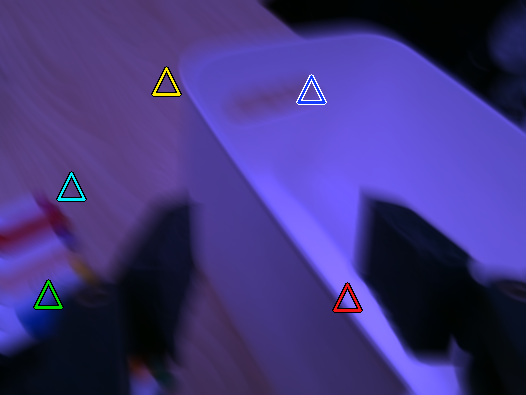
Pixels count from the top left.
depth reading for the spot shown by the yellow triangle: 40.9 centimetres
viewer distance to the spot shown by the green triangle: 22.8 centimetres
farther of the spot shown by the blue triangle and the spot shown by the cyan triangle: the spot shown by the blue triangle
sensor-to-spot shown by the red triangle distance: 29.1 centimetres
